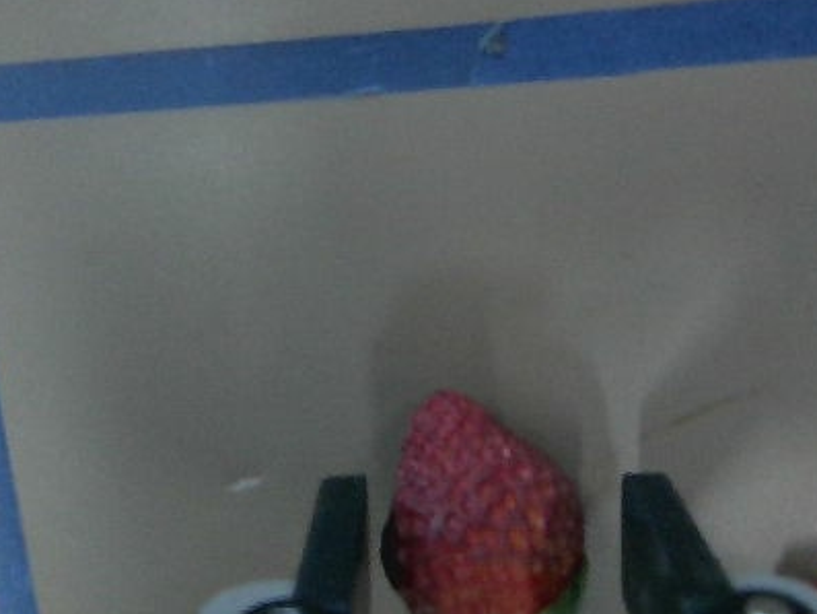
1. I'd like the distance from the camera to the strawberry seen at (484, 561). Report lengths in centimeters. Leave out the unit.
13.8
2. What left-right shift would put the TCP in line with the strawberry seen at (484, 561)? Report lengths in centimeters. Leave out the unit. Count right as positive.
-0.3
